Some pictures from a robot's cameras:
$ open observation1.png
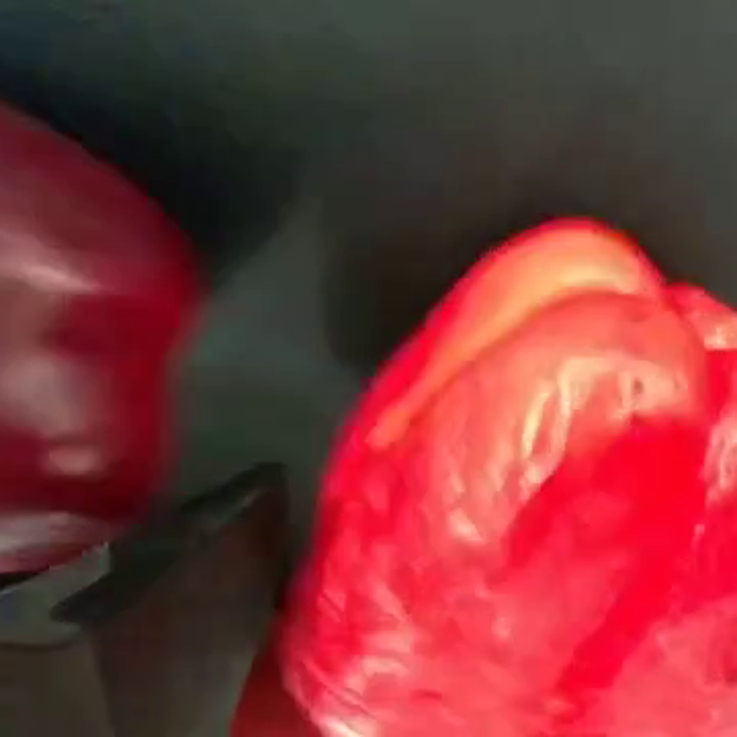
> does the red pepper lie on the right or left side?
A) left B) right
B
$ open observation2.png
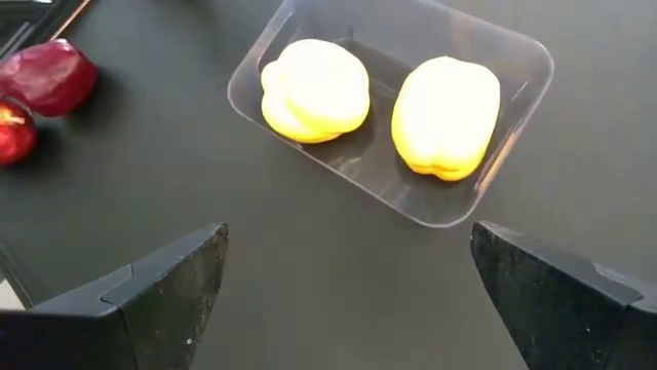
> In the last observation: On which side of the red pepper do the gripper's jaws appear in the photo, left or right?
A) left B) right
B
